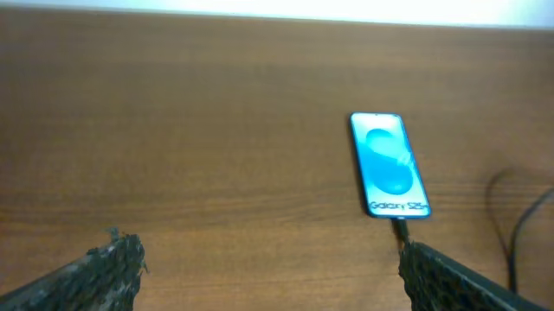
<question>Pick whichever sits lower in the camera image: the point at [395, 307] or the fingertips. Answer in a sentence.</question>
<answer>In the camera image, the point at [395, 307] appears lower than the fingertips.</answer>
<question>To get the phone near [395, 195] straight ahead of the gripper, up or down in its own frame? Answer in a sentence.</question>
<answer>Move the gripper down.</answer>
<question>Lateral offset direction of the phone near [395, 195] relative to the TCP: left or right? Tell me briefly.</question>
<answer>Should be right.</answer>
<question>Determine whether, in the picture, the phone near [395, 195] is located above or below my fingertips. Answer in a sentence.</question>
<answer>In the picture, the phone near [395, 195] is above the fingertips.</answer>
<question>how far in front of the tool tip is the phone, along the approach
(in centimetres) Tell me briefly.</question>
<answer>21.0 centimeters from the fingertips.</answer>
